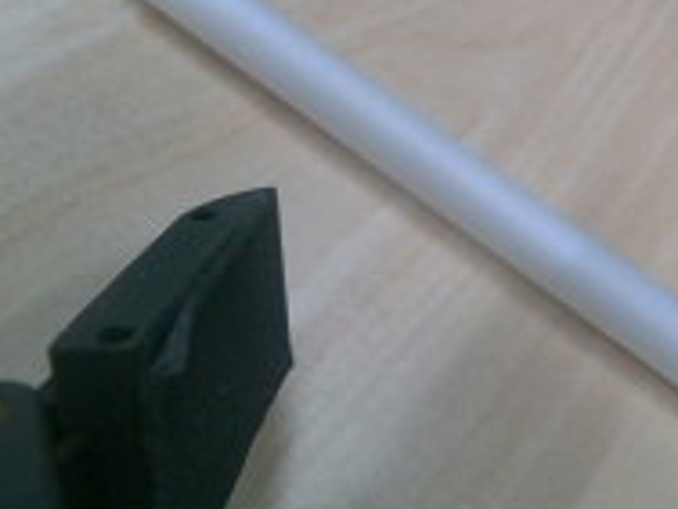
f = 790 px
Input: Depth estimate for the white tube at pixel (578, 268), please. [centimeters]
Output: It's 12.5 centimetres away.
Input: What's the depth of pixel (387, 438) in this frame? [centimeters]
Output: The depth is 11.6 centimetres.
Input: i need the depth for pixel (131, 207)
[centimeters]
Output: Its depth is about 13.3 centimetres.
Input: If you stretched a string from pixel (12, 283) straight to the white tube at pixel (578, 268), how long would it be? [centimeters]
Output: Just about 8.6 centimetres.
